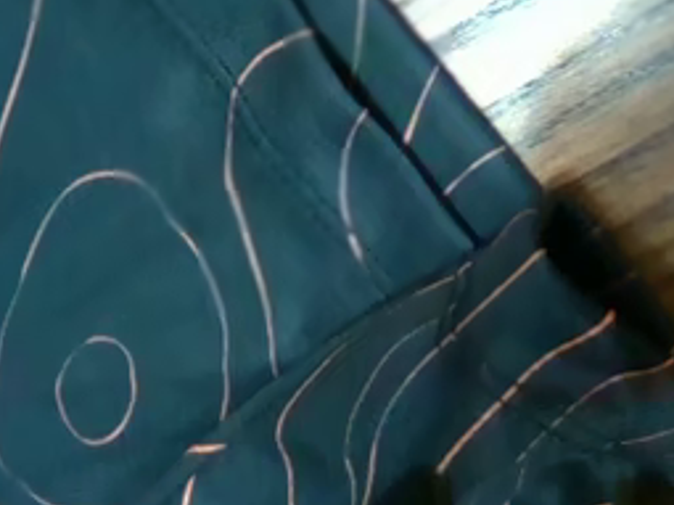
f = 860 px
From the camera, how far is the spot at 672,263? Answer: around 0.120 m
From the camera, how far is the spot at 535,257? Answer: around 0.125 m
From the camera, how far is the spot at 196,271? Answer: around 0.154 m
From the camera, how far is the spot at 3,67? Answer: around 0.153 m
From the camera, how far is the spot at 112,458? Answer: around 0.180 m
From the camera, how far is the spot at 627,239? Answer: around 0.121 m
